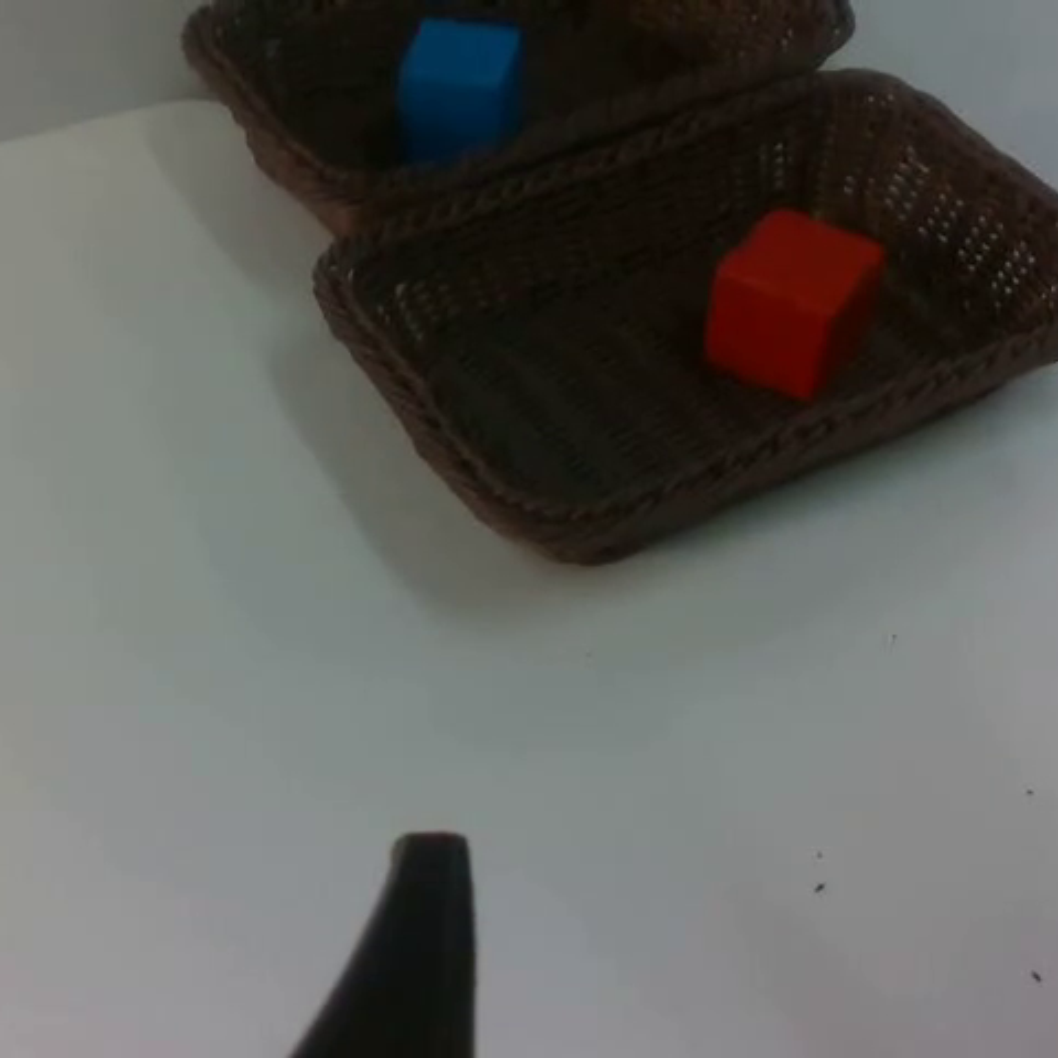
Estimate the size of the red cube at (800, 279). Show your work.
Actual size: about 6.8 cm
Edge pixels: (761, 384), (822, 223)
Apparent size = sqrt((822 - 761)^2 + (384 - 223)^2) = 172 px
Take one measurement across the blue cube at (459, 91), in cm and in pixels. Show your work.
Actual size: about 5.7 cm
Edge pixels: (397, 89), (518, 93)
Apparent size = sqrt((518 - 397)^2 + (93 - 89)^2) = 121 px
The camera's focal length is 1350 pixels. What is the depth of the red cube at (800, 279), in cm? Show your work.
Distance from the camera = focal length * actual size / apparent size = 1350 * 6.8 / 172 = 53.4 cm
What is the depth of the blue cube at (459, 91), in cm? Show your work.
Distance from the camera = focal length * actual size / apparent size = 1350 * 5.7 / 121 = 63.6 cm
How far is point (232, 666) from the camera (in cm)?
49.9
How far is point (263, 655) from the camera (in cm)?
50.1
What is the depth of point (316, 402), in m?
0.59
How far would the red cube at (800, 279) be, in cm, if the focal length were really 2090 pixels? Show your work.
Distance from the camera = focal length * actual size / apparent size = 2090 * 6.8 / 172 = 82.6 cm
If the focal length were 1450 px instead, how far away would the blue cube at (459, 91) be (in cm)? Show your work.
Distance from the camera = focal length * actual size / apparent size = 1450 * 5.7 / 121 = 68.3 cm
